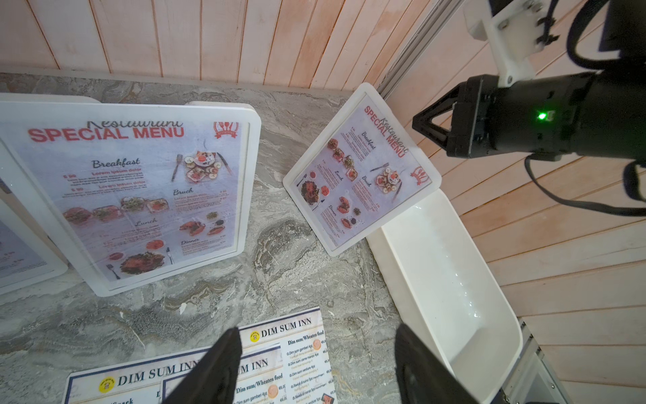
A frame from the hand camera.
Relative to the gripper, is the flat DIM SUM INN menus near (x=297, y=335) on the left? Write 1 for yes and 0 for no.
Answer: 1
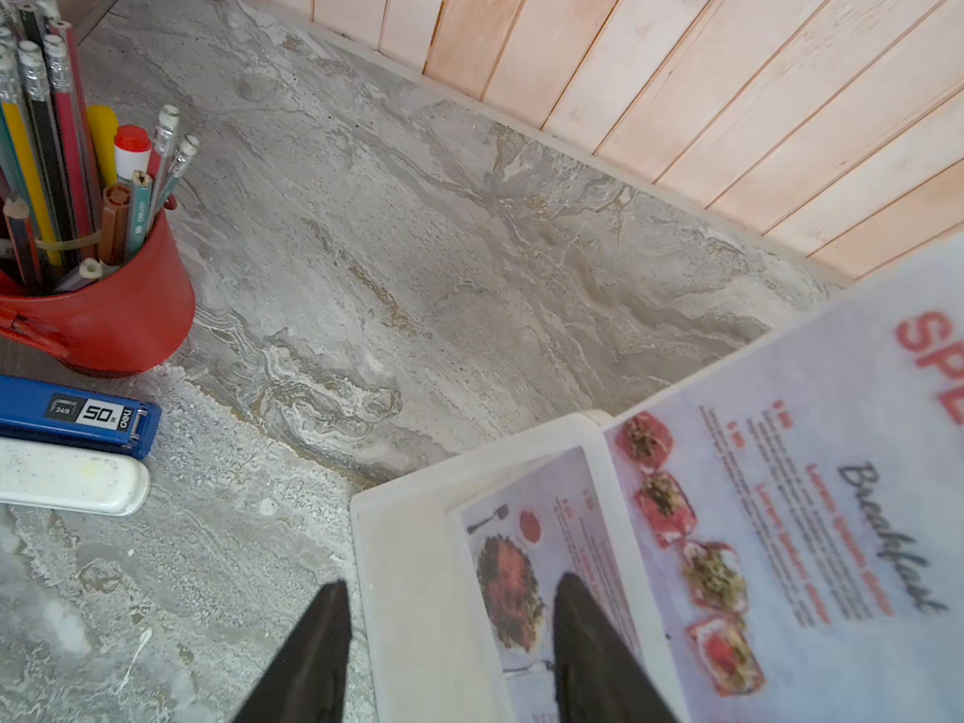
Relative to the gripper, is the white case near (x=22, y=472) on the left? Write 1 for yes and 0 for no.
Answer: 1
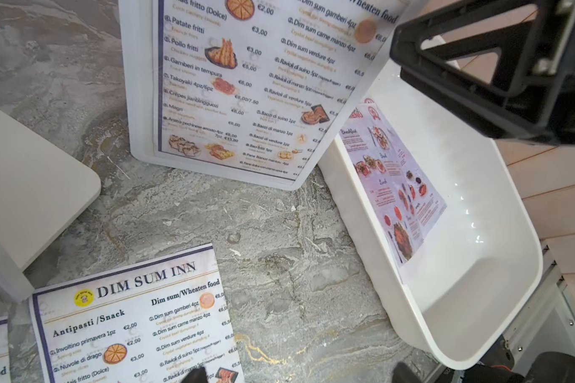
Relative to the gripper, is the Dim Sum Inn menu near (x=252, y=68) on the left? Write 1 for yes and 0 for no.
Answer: 1
